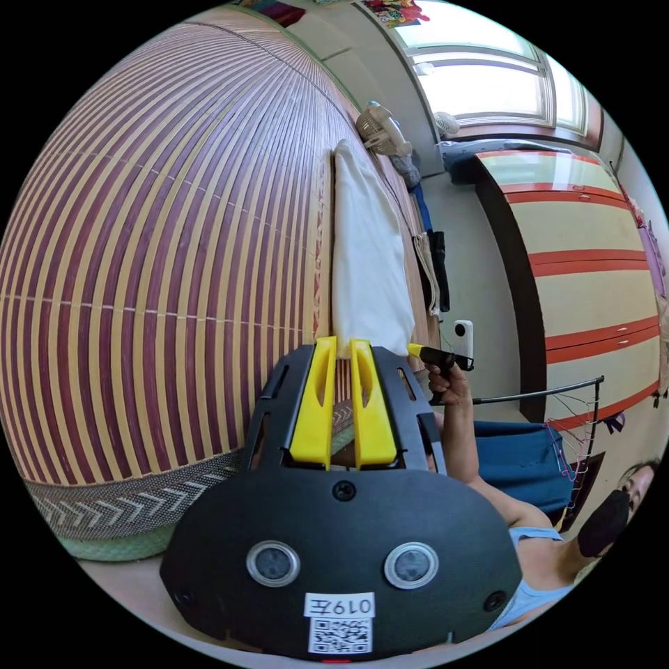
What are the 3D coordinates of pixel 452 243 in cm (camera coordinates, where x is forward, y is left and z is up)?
(149.6, -105.0, 88.1)

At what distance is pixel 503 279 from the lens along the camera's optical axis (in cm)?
126.0

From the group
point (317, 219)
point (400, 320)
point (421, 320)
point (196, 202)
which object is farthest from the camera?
point (421, 320)

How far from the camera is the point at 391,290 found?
0.35 metres

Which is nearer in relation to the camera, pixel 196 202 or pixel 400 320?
pixel 196 202

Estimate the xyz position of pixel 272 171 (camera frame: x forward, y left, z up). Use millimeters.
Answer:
(130, 60, 151)

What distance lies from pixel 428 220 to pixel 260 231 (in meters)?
1.81

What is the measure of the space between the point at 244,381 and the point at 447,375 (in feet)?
1.21

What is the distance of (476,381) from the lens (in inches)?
54.83

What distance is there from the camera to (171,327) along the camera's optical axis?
0.08m

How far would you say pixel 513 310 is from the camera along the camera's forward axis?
1.22 metres

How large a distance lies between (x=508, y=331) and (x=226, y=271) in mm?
1859

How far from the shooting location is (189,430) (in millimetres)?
80

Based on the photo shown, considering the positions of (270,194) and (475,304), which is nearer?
(270,194)

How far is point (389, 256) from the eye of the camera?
1.194ft

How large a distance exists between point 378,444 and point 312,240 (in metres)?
0.19

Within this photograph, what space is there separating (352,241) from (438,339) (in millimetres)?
1296

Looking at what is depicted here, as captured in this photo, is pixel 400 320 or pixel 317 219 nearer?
pixel 317 219

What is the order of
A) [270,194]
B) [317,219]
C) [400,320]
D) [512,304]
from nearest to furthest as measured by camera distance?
[270,194]
[317,219]
[400,320]
[512,304]

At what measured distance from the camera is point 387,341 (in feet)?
1.00

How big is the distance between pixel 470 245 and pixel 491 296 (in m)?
0.50

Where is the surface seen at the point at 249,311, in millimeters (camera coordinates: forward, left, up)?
(122, 59, 19)

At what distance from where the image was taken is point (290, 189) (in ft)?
0.50
